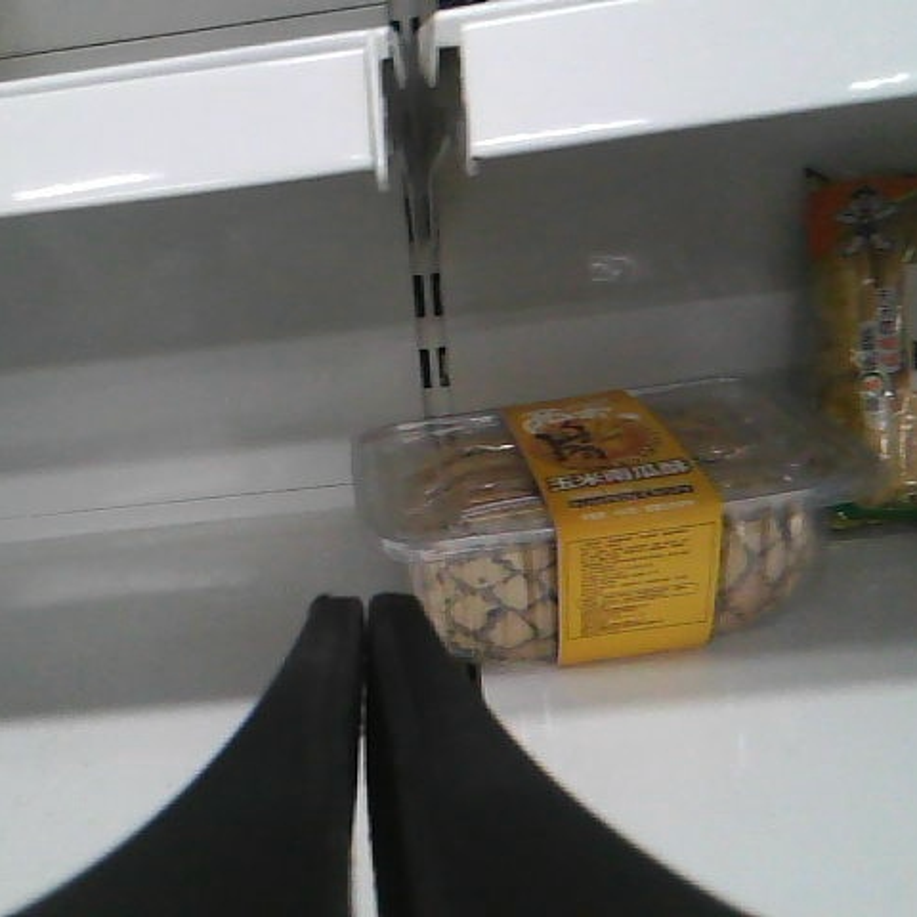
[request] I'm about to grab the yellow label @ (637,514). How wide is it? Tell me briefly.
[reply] Roughly 7.2 centimeters.
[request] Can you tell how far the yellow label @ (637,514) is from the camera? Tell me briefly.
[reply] The yellow label @ (637,514) sits about 41.2 centimeters away.
